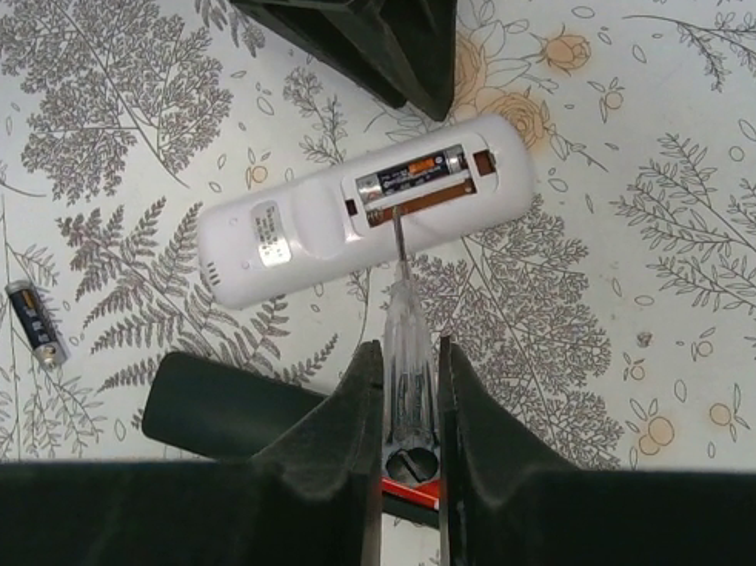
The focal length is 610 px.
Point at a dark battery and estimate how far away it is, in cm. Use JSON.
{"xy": [46, 349], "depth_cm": 26.5}
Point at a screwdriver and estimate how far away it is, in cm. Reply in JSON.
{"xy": [410, 454], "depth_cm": 11.5}
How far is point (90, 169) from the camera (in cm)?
28.2
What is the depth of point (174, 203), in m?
0.275
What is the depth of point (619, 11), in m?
0.262
